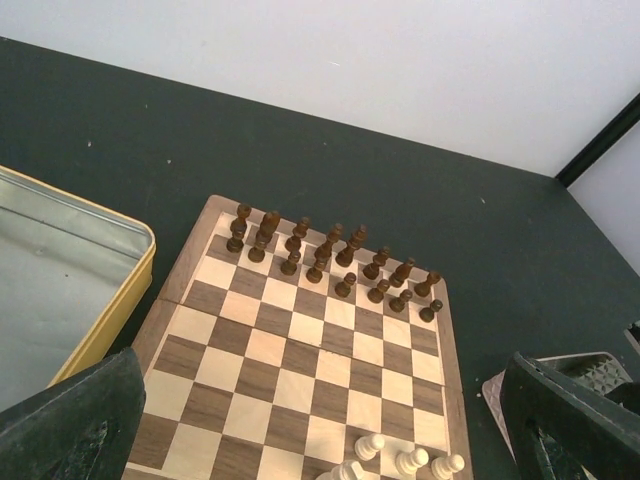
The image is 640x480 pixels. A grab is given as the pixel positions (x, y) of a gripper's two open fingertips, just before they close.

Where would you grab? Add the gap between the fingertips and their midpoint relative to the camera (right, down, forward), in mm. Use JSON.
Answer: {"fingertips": [[418, 275], [431, 300]], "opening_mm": 33, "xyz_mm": [114, 49, 434]}

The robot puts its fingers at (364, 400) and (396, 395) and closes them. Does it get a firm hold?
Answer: No

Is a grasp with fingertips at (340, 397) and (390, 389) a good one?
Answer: No

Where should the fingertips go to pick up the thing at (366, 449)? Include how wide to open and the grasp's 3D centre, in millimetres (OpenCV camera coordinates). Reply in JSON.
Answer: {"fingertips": [[333, 461], [393, 436]], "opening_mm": 56, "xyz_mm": [33, 155, 294]}

